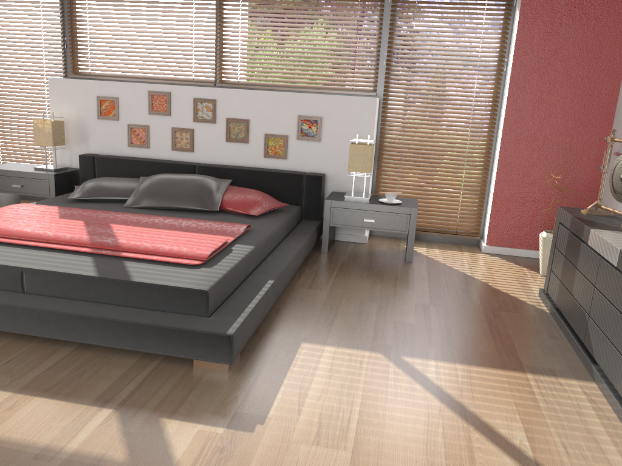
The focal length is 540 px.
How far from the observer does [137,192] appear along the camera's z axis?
13.1ft

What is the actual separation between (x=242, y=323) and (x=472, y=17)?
10.7 feet

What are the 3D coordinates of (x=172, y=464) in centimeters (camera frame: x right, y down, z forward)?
(-45, 75, 173)

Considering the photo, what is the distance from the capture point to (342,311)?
3066 millimetres

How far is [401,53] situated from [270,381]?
3.15 meters

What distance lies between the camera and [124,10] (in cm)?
476

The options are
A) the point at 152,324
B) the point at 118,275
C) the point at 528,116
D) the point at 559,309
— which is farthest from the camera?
the point at 528,116

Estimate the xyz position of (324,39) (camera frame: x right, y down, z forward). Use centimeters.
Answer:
(11, -163, 453)

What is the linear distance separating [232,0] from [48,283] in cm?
307

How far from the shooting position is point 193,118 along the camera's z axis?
4589mm

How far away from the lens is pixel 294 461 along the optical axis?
1783mm

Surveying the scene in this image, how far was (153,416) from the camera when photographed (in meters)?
1.98

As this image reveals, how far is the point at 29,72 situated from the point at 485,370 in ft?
15.9

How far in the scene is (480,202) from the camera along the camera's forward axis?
460cm

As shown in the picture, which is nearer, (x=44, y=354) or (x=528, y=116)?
(x=44, y=354)

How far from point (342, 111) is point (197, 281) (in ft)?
7.72

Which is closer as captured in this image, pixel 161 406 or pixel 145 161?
pixel 161 406

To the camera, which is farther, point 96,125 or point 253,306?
point 96,125

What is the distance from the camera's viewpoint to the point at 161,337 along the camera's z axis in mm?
2304

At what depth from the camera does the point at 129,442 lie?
1829 mm

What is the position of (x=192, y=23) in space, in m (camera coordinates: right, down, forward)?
(-1.04, -1.85, 4.75)

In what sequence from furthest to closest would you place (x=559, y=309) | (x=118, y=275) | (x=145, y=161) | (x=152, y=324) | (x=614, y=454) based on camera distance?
(x=145, y=161)
(x=559, y=309)
(x=118, y=275)
(x=152, y=324)
(x=614, y=454)

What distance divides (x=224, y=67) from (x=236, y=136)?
2.23 feet
